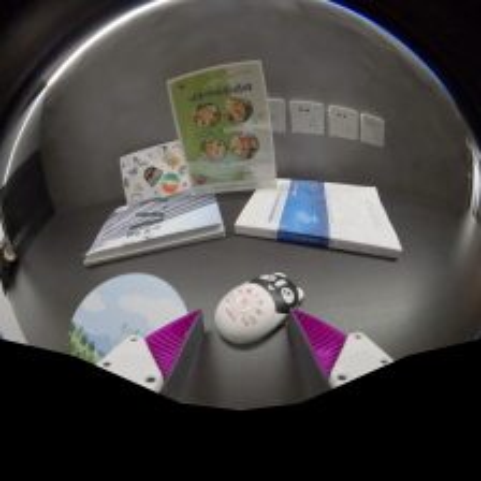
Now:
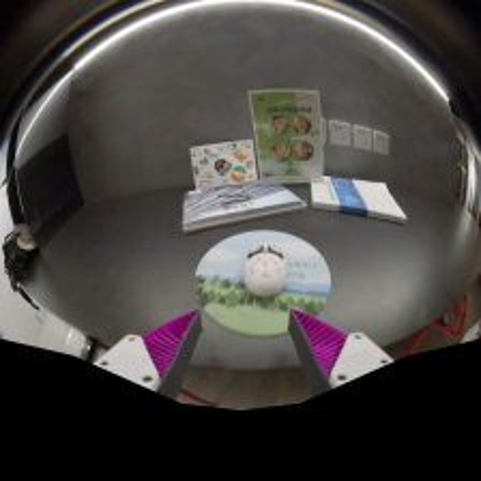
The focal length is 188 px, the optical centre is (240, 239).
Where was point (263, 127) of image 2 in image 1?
[186, 122]
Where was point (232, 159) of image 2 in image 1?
[163, 166]
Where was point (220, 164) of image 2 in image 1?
[149, 173]
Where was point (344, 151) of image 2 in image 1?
[315, 142]
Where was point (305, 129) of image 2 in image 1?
[244, 116]
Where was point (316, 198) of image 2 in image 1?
[242, 219]
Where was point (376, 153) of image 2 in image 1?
[365, 144]
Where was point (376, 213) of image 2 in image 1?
[345, 243]
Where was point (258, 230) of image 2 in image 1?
[143, 272]
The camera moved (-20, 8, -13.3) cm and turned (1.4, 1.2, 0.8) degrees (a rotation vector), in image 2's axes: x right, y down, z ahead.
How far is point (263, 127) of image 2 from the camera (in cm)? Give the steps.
In image 1: (186, 122)
Lens distortion: too large to triangulate
Depth by eye ≈ 48.7 cm
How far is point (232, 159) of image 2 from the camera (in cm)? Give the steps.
In image 1: (163, 166)
Lens distortion: too large to triangulate
Depth by eye ≈ 59.3 cm
